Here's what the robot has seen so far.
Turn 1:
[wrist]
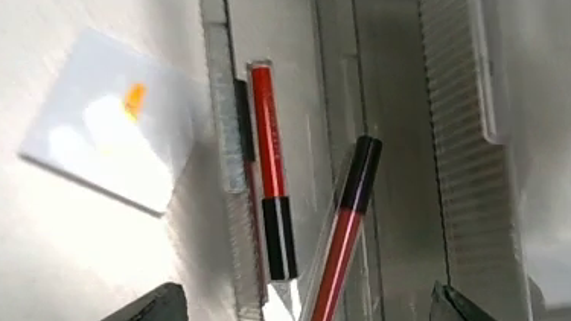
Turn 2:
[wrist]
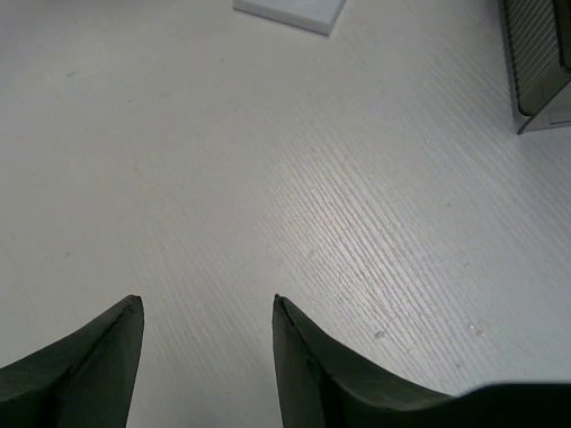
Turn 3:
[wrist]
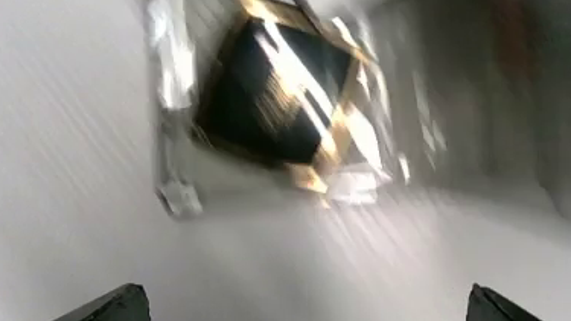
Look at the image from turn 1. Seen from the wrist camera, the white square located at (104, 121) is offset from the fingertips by 11 cm to the left.
